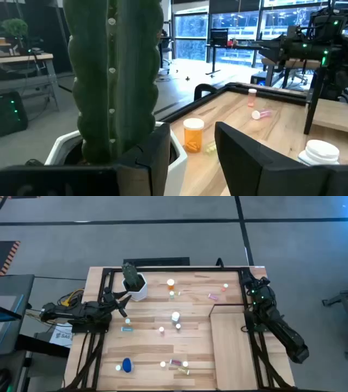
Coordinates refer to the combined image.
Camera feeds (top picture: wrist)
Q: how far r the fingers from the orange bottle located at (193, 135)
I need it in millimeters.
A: Approximately 275 millimeters.
